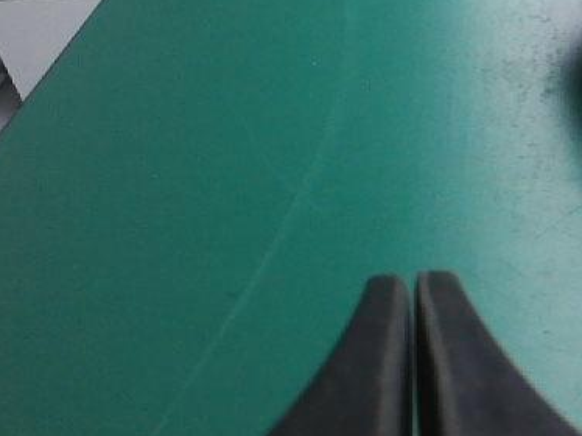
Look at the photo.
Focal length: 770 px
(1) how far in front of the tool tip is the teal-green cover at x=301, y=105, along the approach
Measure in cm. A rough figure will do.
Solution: 32cm
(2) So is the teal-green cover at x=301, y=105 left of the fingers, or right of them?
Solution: Left
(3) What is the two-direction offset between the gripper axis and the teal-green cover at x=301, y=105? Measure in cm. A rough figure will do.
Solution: 6cm left, 7cm down
